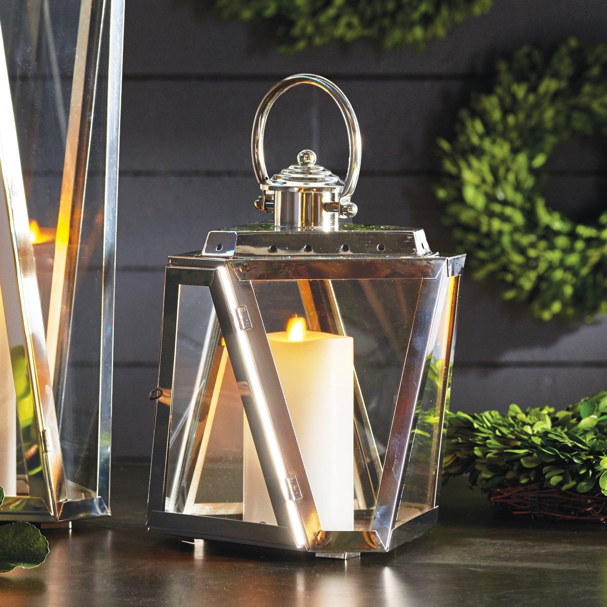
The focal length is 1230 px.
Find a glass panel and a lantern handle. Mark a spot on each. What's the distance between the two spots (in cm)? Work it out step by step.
Glass panel: pixel (84, 314), depth ≈ 92.2 cm
Lantern handle: pixel (347, 118), depth ≈ 87.3 cm
Offset across the image ≈ 24.1 cm
Depth offset = 92.2 - 87.3 = 4.9 cm
Distance = √(offset across the image² + depth offset²) = √(24.1² + 4.9²) = 24.6 cm
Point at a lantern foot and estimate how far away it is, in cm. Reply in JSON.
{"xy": [337, 555], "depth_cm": 84.0}
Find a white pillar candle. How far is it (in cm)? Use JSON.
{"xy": [312, 424], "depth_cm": 83.9}
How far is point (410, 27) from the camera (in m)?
1.153
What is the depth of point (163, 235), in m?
1.198
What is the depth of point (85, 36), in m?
0.917
